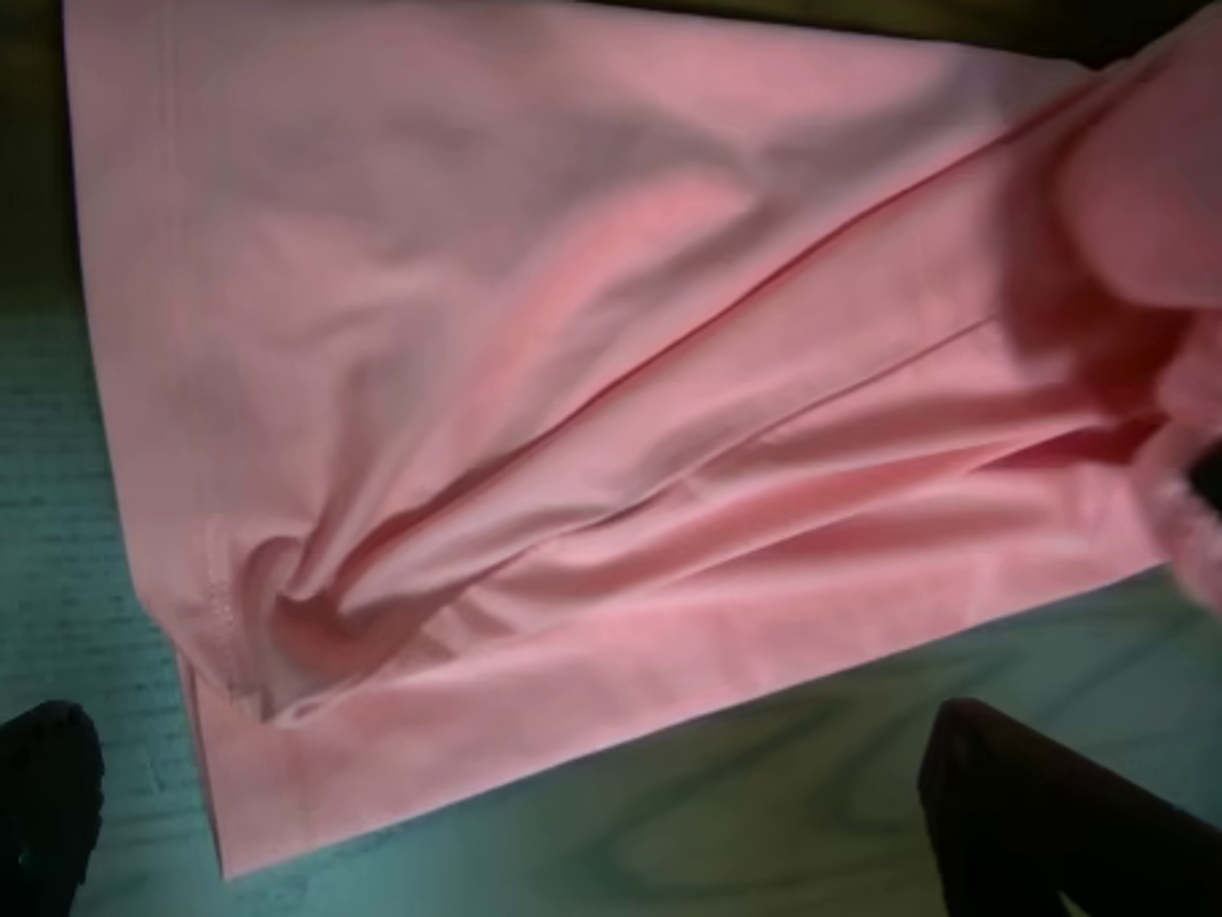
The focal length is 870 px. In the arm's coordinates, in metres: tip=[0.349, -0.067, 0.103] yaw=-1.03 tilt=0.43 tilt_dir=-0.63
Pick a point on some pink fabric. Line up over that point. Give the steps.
Pink fabric: at (659, 356)
Going straight down, the gripper lands at: (312, 478)
Gap right in the image ~ 0.080 m
Gap up in the image ~ 0.019 m
Image right, in the arm's axes = (cos(yaw), sin(yaw)) = (cos(-1.03), sin(-1.03)) = (0.515, -0.857)
Image up, in the arm's axes = (-sin(yaw), cos(yaw)) = (0.857, 0.515)
Move = gap right * image right + gap up * image up = 0.080 * (0.515, -0.857) + 0.019 * (0.857, 0.515) = (0.057, -0.059) m
New position = tip + move = (0.349, -0.067) + (0.057, -0.059) = (0.406, -0.126) m
Length of the move = sqrt(0.057**2 + (-0.059)**2) = 0.082 m
Lined up before moving (within 0.02 m)? 0.082 >= 0.02, so no
